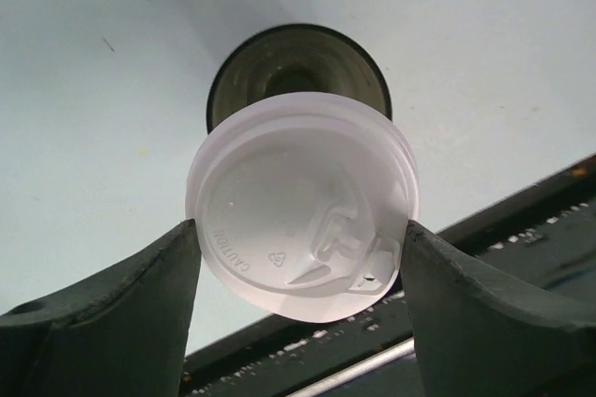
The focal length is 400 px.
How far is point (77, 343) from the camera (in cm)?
6.7
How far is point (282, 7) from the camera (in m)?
0.263
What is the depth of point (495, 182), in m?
0.310
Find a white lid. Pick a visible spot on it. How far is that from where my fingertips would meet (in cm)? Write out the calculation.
Where the fingertips would meet: pixel (301, 229), depth: about 14.9 cm
White lid: pixel (304, 190), depth: about 14.0 cm
Forward = object depth - fingertip depth = 14.0 - 14.9 = -0.9 cm
Right of the fingertips: about 0.1 cm
Down from the fingertips: about -1.5 cm
Total distance = sqrt(forward^2 + right^2 + down^2) = sqrt((-0.9)^2 + 0.1^2 + (-1.5)^2) = 1.8 cm
